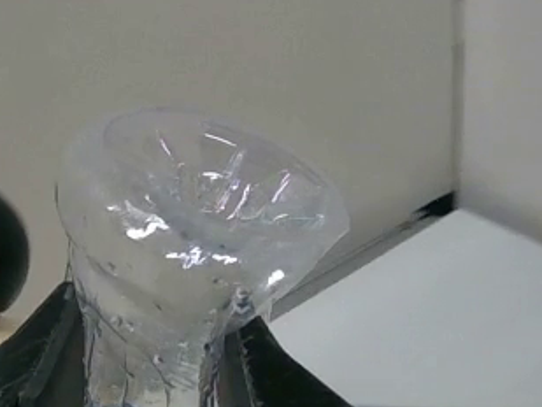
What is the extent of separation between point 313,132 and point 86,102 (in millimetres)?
271

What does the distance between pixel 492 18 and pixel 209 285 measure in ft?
2.314

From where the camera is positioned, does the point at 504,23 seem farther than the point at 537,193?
No

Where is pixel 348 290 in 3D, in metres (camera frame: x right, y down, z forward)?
(0.089, 0.104, 0.833)

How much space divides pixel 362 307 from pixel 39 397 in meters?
0.735

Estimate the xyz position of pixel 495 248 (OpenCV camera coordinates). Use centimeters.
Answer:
(26.9, 5.5, 87.2)

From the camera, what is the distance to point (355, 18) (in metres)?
0.733

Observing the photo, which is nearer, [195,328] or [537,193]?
[195,328]

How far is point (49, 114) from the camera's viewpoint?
55.5 centimetres

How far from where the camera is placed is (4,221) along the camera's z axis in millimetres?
310

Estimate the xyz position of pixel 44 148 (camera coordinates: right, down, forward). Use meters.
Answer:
(-0.190, -0.047, 0.564)

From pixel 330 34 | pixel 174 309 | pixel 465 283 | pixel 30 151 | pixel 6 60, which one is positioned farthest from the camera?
pixel 465 283

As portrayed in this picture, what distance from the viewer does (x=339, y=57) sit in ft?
2.427

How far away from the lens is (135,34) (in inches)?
22.81

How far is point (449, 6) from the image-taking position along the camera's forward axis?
81.4cm

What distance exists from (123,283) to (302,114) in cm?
61.1

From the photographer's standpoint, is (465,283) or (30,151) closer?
(30,151)

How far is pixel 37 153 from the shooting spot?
1.838 feet

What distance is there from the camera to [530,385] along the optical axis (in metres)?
0.678

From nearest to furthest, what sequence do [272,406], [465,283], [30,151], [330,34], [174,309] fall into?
[272,406], [174,309], [30,151], [330,34], [465,283]

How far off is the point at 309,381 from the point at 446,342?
2.222ft

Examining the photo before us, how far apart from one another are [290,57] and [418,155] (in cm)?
26.2

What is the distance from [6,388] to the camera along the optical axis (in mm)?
87
